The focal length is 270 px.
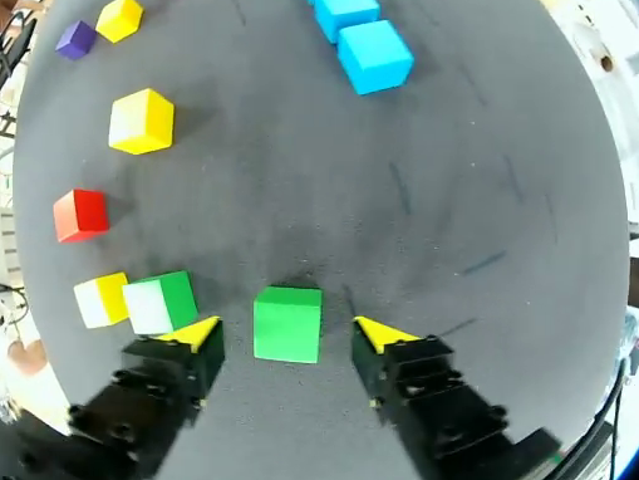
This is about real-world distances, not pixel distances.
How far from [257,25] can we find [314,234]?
0.147 m

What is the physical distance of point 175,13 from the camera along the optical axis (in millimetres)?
132

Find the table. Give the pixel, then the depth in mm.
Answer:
[465,223], 140 mm

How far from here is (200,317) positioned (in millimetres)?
146

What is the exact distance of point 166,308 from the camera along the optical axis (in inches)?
4.51

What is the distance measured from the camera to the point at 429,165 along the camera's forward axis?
0.138 metres

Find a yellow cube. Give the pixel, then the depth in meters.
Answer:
[102, 298], 0.118 meters

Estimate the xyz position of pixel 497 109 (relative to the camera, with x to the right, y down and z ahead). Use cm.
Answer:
(12.4, -8.5, 13.4)

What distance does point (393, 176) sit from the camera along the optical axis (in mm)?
139

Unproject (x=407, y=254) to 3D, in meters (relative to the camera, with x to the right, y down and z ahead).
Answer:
(0.049, 0.008, 0.142)

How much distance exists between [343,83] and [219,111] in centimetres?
7.6

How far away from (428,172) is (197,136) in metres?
0.137

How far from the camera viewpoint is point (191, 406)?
0.071 meters

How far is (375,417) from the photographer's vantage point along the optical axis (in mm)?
150

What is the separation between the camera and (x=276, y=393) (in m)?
0.149

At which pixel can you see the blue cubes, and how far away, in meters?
(349,10), 0.104 meters

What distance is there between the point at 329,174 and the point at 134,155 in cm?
13.1

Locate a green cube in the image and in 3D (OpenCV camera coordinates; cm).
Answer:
(288, 322), at (-1.3, 3.6, 11.2)
